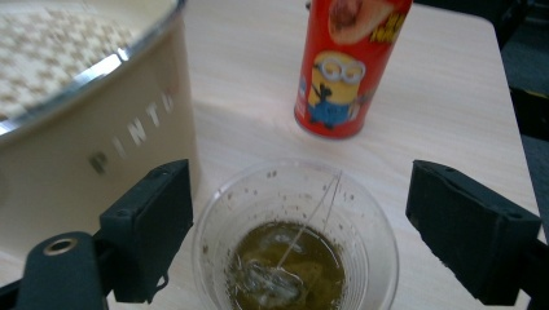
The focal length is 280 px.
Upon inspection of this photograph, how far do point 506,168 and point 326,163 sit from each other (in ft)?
0.519

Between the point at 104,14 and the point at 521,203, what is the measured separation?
1.075 feet

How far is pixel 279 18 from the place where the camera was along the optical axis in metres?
0.395

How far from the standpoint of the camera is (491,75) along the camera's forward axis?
13.11 inches

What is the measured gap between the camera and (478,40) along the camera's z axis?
385mm

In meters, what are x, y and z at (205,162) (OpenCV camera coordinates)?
(-0.057, 0.006, 0.232)

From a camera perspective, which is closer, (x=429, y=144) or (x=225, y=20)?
(x=429, y=144)

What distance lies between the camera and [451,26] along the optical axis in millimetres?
408

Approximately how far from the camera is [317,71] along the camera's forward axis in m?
0.210

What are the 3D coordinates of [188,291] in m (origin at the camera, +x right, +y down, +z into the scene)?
(-0.052, 0.084, 0.171)

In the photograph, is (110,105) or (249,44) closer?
(110,105)

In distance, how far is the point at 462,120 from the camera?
0.915 ft

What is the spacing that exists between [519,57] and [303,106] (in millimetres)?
2022

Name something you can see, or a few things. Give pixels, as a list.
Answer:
- clear plastic cup [294,238]

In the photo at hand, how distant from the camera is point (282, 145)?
0.812ft

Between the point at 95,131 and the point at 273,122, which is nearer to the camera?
the point at 95,131

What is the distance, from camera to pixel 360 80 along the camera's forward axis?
20.5 cm

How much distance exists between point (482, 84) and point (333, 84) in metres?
0.225
